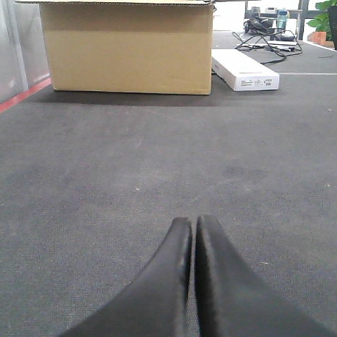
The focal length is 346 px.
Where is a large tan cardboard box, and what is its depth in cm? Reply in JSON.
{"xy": [127, 48], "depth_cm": 82.6}
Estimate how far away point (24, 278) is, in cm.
31.5
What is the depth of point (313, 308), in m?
0.292
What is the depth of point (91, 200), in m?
0.437
